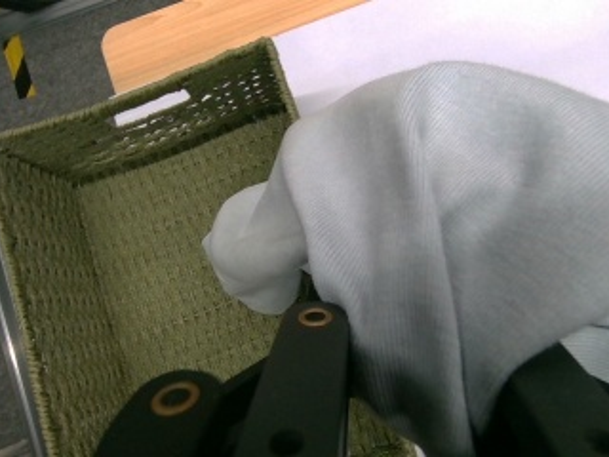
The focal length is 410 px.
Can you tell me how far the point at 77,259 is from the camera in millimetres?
424

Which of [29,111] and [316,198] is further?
[29,111]

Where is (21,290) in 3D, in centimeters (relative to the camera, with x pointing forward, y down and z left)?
(34.3, 4.9, 22.1)

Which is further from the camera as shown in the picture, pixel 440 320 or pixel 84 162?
pixel 84 162

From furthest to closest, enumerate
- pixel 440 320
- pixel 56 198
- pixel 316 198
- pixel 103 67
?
pixel 103 67 → pixel 56 198 → pixel 316 198 → pixel 440 320

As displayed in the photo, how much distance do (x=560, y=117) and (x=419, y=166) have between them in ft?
0.094

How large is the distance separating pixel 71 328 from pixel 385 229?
38.0 centimetres

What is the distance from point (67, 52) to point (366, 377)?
1.401m

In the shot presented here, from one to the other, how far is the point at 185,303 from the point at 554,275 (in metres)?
0.406

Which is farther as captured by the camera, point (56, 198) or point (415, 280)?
point (56, 198)

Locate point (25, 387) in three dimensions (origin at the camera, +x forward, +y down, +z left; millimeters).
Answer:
(1102, 402, 701)

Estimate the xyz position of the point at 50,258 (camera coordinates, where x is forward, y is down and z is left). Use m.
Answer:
(0.387, 0.026, 0.225)

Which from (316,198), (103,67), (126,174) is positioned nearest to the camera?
(316,198)

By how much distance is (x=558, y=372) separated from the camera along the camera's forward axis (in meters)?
0.061

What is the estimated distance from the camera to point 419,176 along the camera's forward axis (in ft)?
0.262

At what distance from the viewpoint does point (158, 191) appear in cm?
45.0

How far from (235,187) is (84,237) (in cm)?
16.5

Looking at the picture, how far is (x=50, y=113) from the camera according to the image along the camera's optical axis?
3.879 feet

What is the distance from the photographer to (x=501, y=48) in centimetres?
43.3

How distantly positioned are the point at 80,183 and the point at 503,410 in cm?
49.0

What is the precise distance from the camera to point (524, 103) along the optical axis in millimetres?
79

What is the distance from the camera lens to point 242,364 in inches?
16.23

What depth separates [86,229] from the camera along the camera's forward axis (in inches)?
17.94
